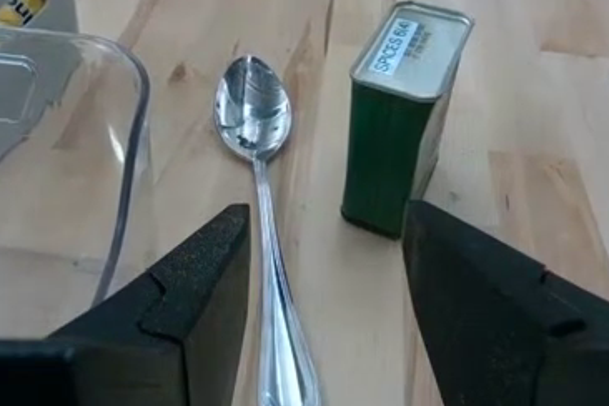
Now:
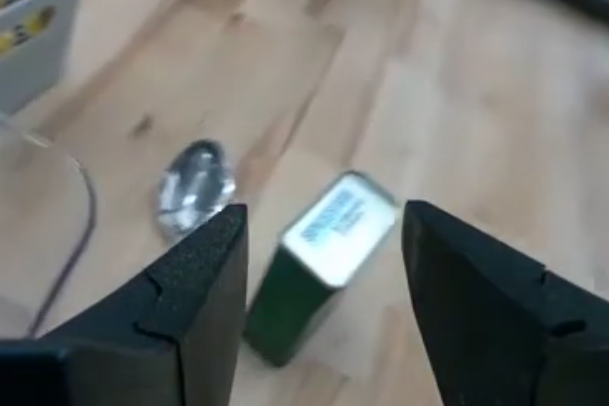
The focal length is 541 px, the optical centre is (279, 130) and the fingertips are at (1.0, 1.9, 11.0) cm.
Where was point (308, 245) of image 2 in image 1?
[385, 74]
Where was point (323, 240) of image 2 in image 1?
[398, 66]
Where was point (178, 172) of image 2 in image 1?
[227, 85]
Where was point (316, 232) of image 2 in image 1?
[389, 62]
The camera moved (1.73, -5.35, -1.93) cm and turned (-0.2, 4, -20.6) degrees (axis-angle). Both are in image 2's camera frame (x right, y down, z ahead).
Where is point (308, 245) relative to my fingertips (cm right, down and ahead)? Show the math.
Match in image 1: (385, 74)
Lens distortion: small
Corrected for the turn = (385, 74) rotated by (0.2, -4, 20.6) degrees = (360, 107)
Parallax in y = 107 - 245 = -138 px
Pixels from centre = 107 - 130 = -23 px
Depth = (focal length * move down - pixels from centre * move ahead) / parallax = (541 * (-5.35) - (-23) * (-1.93)) / (-138) = (-2894.35 - 44.39) / (-138) = -2938.74 / (-138) = 21.3 cm
Right of the camera = (x - centre x) * depth / focal length = (308 - 279) * 21.3 / 541 = 1.1 cm
Down from the camera = (y - centre y) * depth / focal length = (245 - 130) * 21.3 / 541 = 4.5 cm
From the fingertips = (right, down, depth) - fingertips = (1.1, 4.5, 21.3) - (1.0, 1.9, 11.0) = (0.1, 2.6, 10.3) cm
Would closing now pinch that exact spot? no
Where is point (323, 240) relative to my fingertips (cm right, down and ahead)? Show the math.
Match in image 1: (398, 66)
Lens distortion: small
Corrected for the turn = (398, 66) rotated by (0.2, -4, 20.6) degrees = (375, 104)
Parallax in y = 104 - 240 = -136 px
Pixels from centre = 104 - 130 = -26 px
Depth = (focal length * move down - pixels from centre * move ahead) / parallax = (541 * (-5.35) - (-26) * (-1.93)) / (-136) = (-2894.35 - 50.18) / (-136) = -2944.53 / (-136) = 21.7 cm
Right of the camera = (x - centre x) * depth / focal length = (323 - 279) * 21.7 / 541 = 1.8 cm
Down from the camera = (y - centre y) * depth / focal length = (240 - 130) * 21.7 / 541 = 4.4 cm
From the fingertips = (right, down, depth) - fingertips = (1.8, 4.4, 21.7) - (1.0, 1.9, 11.0) = (0.8, 2.5, 10.7) cm
Would closing now pinch that exact spot? no
